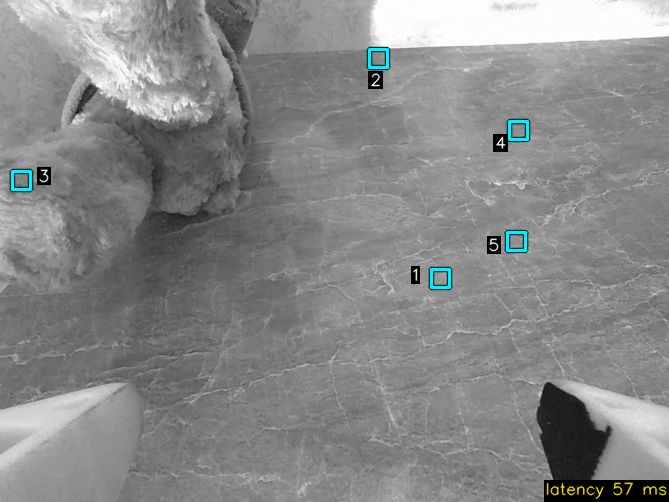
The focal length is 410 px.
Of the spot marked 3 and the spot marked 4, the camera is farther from the spot marked 4.
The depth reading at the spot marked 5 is 22.0 centimetres.
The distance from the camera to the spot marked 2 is 40.7 centimetres.
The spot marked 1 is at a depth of 20.9 centimetres.
